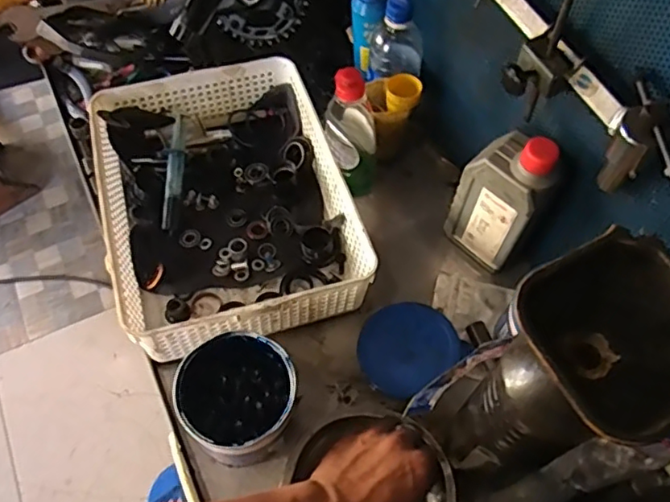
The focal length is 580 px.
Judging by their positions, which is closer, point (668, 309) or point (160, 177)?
point (668, 309)

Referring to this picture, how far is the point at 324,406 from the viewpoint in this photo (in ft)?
1.877

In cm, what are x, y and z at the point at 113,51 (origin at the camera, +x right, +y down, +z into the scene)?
(-25.9, -23.3, 67.2)

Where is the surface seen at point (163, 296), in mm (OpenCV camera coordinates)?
(-184, 49, 618)

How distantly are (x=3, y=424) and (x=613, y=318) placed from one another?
1471 mm

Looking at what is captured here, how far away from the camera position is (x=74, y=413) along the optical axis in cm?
139.3

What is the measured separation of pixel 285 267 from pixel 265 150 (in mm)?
189

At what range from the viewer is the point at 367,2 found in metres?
0.676

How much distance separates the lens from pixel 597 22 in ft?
1.483

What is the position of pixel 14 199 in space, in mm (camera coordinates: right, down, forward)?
(-934, -149, 1676)

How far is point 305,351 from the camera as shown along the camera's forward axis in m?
0.606

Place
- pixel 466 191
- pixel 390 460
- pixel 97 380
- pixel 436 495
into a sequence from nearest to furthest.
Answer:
pixel 390 460 < pixel 436 495 < pixel 466 191 < pixel 97 380

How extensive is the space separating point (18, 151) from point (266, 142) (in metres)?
1.382

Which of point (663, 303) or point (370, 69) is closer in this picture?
point (663, 303)

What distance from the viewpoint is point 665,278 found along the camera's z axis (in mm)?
302

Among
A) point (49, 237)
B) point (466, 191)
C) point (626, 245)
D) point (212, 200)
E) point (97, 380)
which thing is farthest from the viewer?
point (49, 237)

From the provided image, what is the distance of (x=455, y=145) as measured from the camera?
69.7 centimetres

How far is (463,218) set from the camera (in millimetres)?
615

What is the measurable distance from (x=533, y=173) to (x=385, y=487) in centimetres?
29.4

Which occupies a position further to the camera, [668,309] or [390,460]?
[390,460]

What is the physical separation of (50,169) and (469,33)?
1.530m

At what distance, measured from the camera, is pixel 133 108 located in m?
0.695

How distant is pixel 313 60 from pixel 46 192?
4.158 ft
